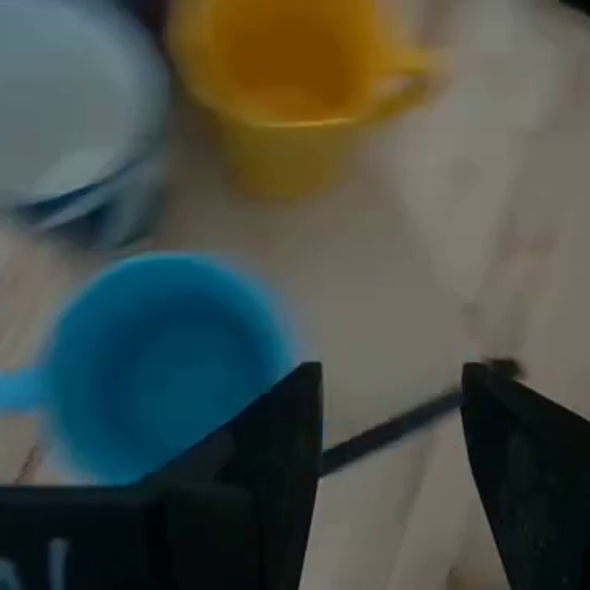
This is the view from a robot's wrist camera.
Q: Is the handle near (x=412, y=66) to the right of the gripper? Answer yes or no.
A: yes
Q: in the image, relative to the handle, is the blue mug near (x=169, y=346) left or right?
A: left
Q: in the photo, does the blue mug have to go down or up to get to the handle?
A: up
